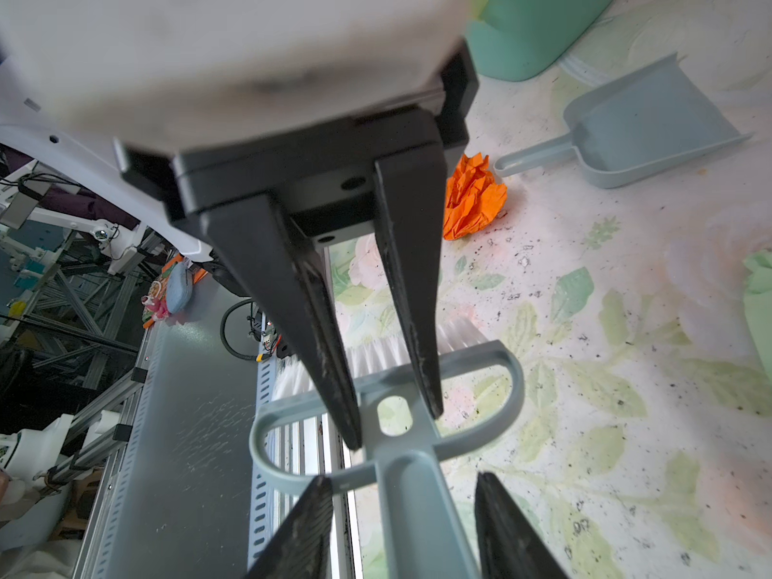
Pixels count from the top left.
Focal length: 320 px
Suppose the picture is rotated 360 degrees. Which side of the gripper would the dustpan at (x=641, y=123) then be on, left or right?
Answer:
Right
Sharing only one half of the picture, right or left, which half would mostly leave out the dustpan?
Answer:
Left
